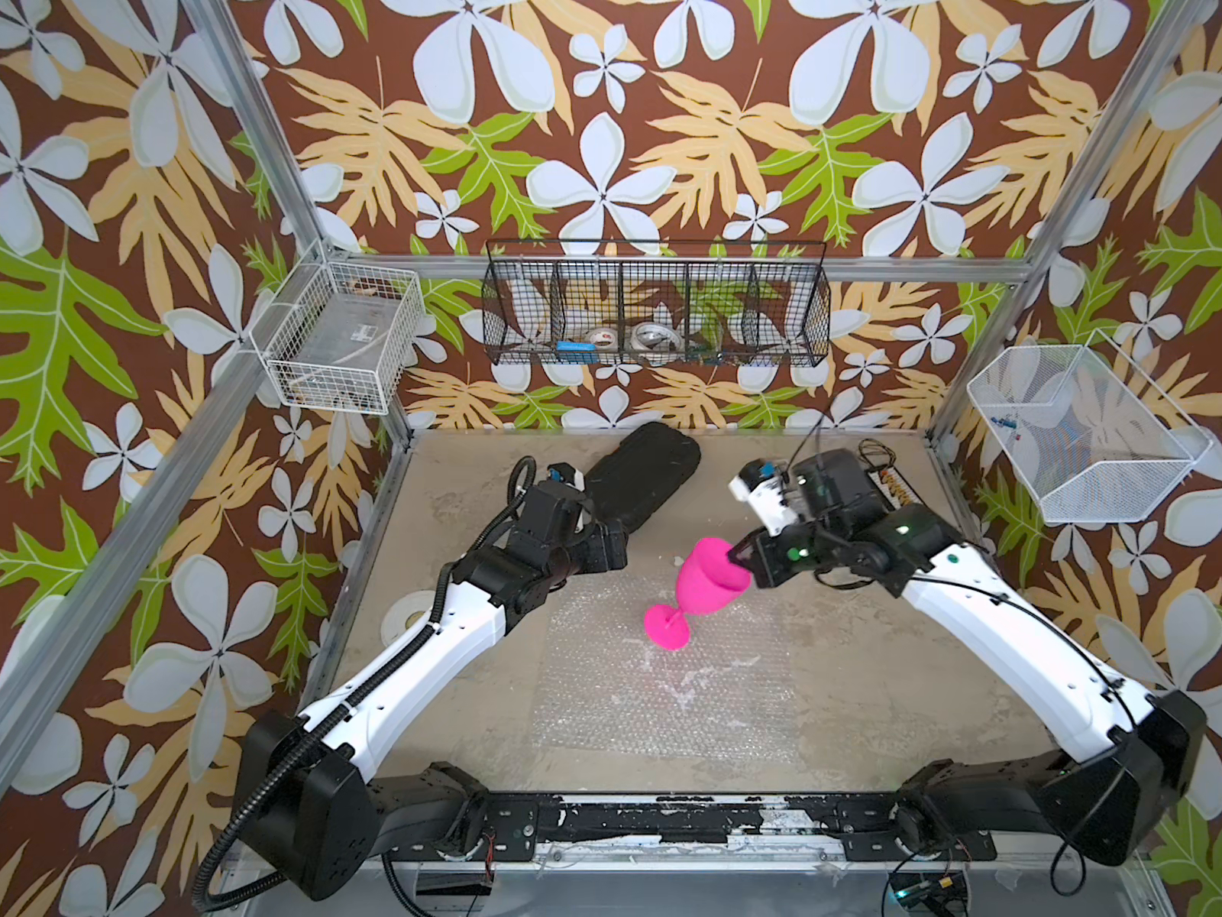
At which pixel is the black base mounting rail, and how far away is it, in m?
(864, 827), 0.758 m
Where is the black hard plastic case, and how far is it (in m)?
(651, 459), 1.103 m
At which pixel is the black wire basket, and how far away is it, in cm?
(661, 303), 101.4 cm
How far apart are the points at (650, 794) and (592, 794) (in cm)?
8.2
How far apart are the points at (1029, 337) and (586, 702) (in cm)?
98.1
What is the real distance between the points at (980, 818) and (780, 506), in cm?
38.1
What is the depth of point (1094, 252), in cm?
83.7
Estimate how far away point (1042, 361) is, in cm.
96.0
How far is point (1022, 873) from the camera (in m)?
0.725
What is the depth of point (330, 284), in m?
0.937
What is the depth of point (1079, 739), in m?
0.426
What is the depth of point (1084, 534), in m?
0.856
